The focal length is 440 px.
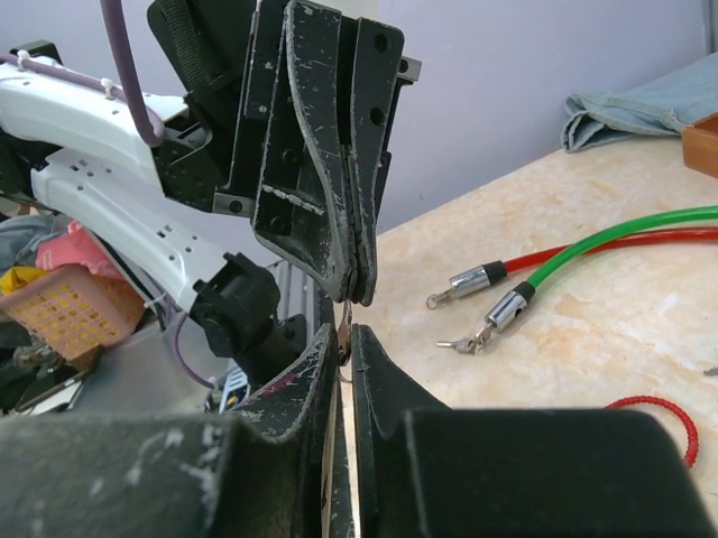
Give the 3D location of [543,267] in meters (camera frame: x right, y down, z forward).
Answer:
(0.189, -0.006, 0.449)

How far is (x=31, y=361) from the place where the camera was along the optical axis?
34.35 inches

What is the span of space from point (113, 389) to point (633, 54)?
97.2cm

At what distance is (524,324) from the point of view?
42.3cm

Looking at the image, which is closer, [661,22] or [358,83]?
[358,83]

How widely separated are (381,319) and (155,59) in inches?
19.39

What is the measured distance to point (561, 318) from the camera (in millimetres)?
409

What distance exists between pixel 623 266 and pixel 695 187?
14.3 centimetres

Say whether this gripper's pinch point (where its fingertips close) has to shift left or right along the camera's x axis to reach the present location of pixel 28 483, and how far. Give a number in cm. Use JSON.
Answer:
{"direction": "left", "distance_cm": 2.0}

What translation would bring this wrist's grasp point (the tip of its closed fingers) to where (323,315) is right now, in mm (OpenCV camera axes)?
(-44, 39, 454)

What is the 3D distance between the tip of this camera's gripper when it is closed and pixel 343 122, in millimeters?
84

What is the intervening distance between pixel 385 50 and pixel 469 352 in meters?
0.315

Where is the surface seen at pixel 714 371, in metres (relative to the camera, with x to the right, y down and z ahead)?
(0.252, 0.070, 0.308)

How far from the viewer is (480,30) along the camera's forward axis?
0.652 m

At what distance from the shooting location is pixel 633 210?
48.7 centimetres

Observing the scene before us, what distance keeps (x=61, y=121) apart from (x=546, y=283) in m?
0.470

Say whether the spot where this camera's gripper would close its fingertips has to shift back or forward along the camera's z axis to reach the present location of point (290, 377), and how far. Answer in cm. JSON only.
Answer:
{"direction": "back", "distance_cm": 5.2}

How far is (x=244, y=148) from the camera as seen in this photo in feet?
0.662

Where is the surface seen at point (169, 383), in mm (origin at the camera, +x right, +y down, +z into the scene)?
(-268, 158, 621)

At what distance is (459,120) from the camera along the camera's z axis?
0.713 m

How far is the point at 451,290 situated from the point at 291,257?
1.144 feet

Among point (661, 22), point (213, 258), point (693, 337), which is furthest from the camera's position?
point (661, 22)

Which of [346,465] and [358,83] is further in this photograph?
[346,465]

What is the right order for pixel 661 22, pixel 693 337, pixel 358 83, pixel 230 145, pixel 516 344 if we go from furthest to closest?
pixel 661 22 → pixel 516 344 → pixel 693 337 → pixel 230 145 → pixel 358 83

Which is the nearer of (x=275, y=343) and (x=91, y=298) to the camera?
(x=275, y=343)

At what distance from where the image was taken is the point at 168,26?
0.774ft

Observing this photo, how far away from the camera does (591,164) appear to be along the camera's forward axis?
0.603 m
